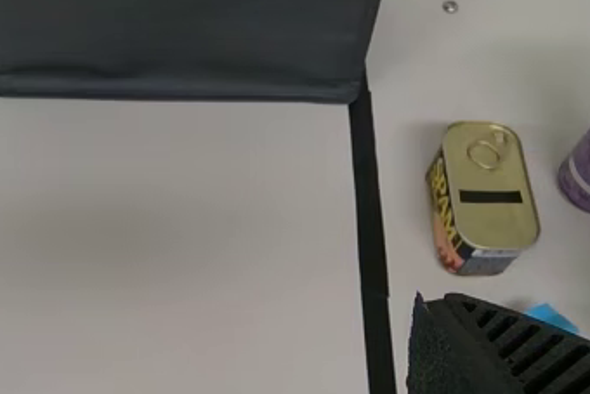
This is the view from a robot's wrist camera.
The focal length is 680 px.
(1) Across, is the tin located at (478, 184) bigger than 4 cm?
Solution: yes
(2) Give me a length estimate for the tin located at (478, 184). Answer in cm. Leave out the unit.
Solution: 11
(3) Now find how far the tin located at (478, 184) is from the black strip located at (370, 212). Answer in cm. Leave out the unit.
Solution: 8
